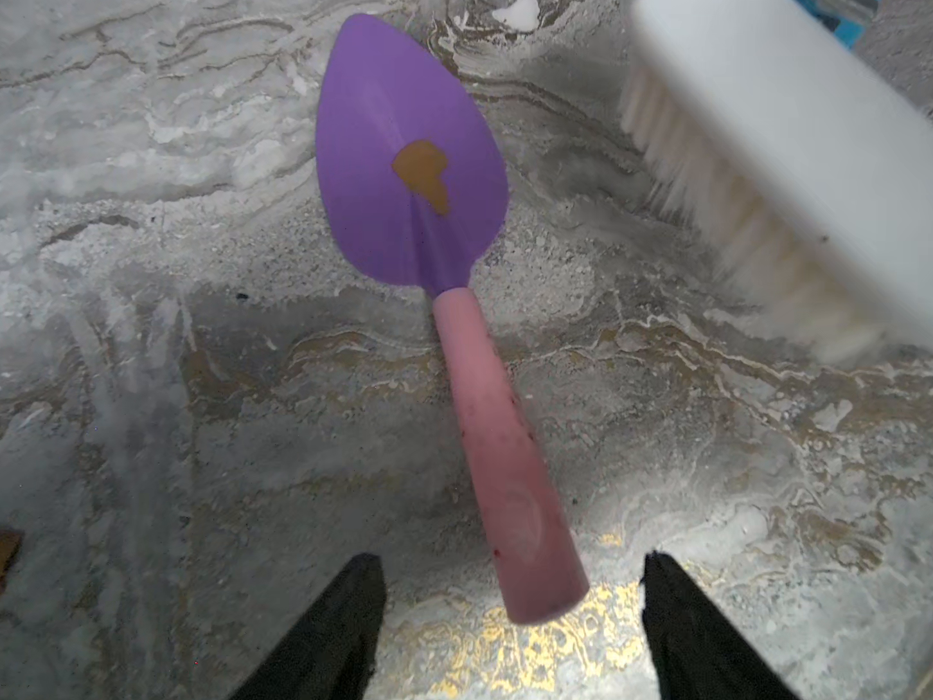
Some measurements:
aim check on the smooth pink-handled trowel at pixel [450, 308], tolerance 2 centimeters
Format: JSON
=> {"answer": false}
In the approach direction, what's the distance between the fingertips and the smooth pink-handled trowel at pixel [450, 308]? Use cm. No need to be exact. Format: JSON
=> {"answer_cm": 8}
